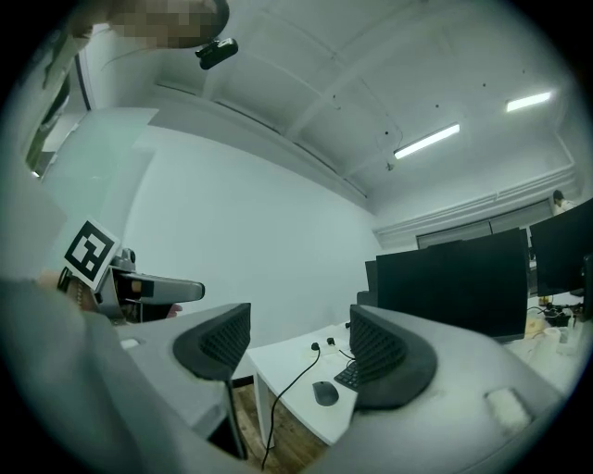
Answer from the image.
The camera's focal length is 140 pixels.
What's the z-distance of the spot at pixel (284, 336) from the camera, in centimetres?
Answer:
125.3 centimetres.
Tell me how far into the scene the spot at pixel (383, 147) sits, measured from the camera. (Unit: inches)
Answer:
85.2 inches.
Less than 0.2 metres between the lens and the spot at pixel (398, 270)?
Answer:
No.
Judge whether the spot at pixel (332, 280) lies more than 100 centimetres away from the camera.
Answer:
Yes.
